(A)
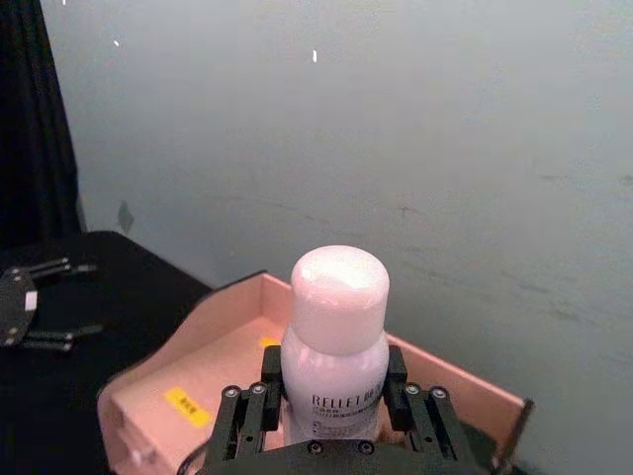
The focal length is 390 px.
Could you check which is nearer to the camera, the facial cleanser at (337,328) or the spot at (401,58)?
The facial cleanser at (337,328)

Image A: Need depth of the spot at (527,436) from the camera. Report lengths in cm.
38 centimeters

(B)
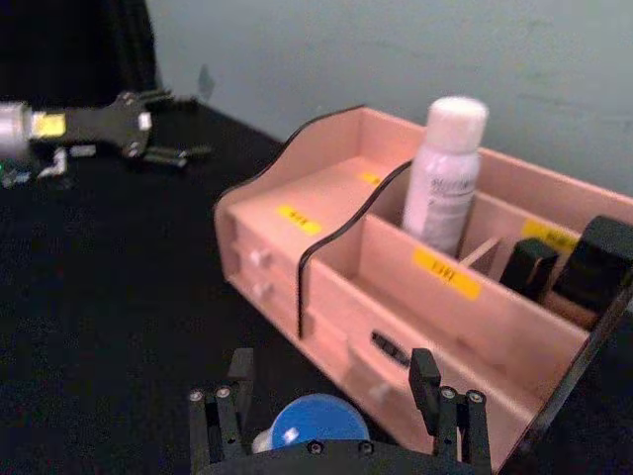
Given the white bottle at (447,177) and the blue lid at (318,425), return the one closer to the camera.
The blue lid

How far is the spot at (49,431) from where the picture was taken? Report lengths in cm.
27 centimeters

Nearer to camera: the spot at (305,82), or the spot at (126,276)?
The spot at (126,276)

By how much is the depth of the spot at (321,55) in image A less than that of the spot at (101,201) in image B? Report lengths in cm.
10 centimeters

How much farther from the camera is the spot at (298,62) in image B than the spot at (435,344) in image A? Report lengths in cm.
16 centimeters

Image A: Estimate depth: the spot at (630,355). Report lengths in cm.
31 centimeters

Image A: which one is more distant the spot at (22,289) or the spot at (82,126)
The spot at (82,126)

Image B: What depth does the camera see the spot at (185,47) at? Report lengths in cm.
80 centimeters

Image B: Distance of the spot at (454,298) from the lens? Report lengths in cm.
26 centimeters

